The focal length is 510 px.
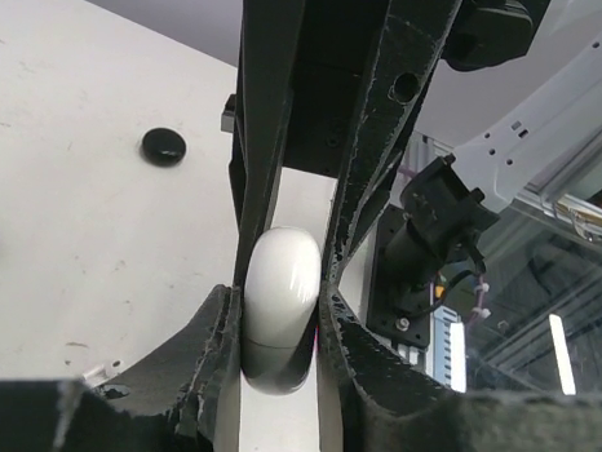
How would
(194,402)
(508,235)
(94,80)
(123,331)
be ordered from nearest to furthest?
(194,402) → (123,331) → (94,80) → (508,235)

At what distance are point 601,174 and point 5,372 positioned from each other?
86.0 centimetres

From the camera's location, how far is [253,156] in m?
0.163

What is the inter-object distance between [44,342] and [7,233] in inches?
4.50

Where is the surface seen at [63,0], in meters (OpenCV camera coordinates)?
(-0.334, -0.317, 0.700)

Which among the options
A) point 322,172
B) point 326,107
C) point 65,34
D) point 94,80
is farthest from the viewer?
point 65,34

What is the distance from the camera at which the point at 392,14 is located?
153 millimetres

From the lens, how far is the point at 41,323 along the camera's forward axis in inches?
15.50

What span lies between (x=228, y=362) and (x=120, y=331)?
1.174 ft

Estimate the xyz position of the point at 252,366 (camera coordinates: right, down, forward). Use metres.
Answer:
(-0.013, 0.036, 0.130)

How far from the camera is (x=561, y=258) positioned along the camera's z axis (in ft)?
2.440

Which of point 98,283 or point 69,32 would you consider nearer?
point 98,283

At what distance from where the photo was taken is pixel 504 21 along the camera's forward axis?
10.46 inches

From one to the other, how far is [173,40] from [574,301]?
66.5 centimetres

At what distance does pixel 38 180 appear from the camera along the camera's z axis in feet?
1.582

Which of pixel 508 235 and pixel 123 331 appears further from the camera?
pixel 508 235

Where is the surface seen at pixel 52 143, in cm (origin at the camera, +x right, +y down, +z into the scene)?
(-26.1, -8.6, 52.0)

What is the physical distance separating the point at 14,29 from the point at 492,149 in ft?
1.913

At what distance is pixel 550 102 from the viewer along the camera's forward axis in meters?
0.442

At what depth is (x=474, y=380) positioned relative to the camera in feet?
1.733

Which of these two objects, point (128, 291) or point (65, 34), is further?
point (65, 34)

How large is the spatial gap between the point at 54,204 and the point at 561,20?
43.4 centimetres

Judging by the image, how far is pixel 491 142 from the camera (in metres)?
0.471
